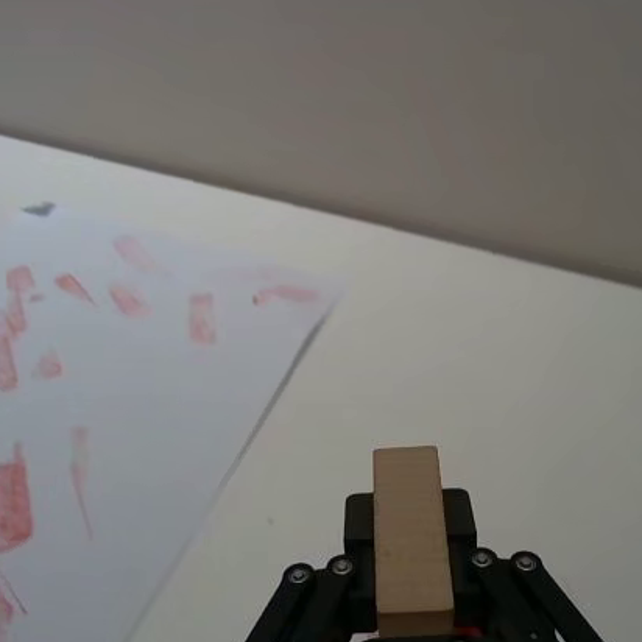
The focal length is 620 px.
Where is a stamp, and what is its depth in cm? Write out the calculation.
Location: (409, 541)
Edge pixels: (375, 542), (446, 539)
Apparent size = √((446 − 375)² + (542 − 539)²) = 71 px
True size ≈ 1.7 cm
Distance from the camera = focal length × true size / apparent size = 620 × 1.7 / 71 = 14.8 cm
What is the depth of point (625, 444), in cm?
29.5
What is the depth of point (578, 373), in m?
0.33
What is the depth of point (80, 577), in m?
0.22
